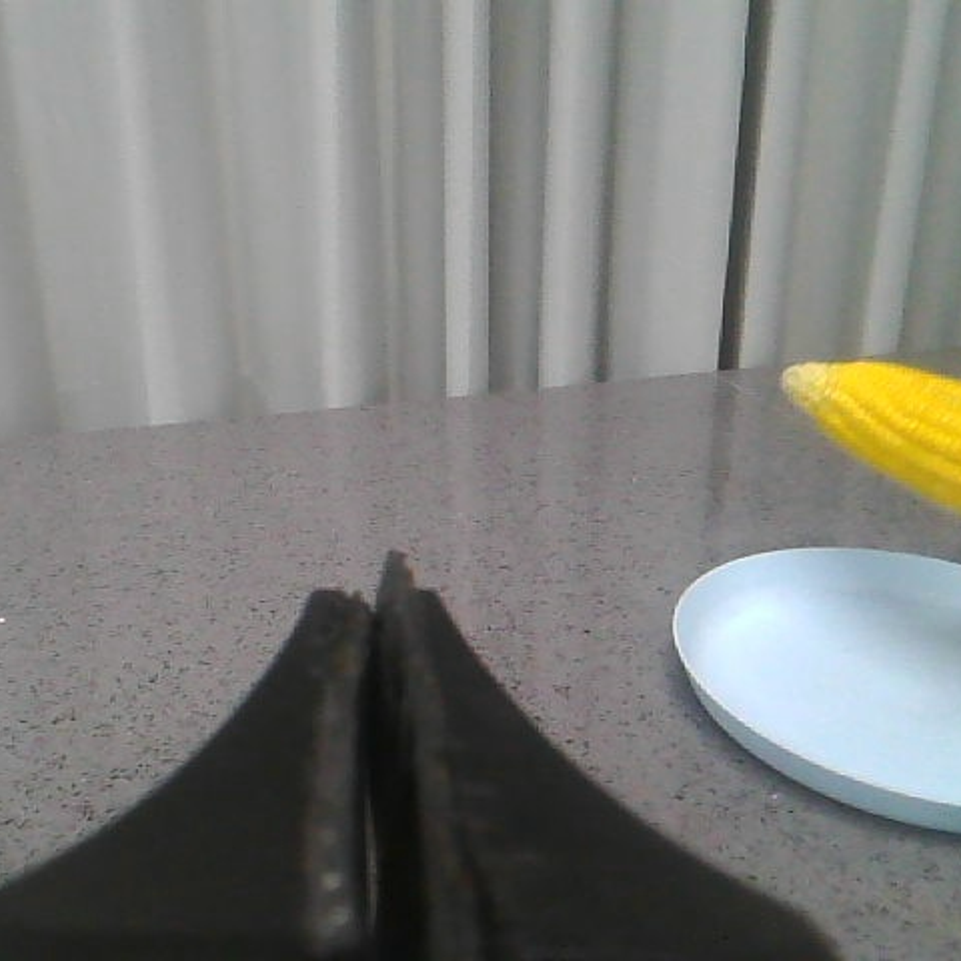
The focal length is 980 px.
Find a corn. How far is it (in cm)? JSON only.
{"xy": [925, 429], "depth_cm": 38.5}
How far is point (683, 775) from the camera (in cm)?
36.6
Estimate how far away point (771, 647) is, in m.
0.437
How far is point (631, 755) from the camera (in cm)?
37.7
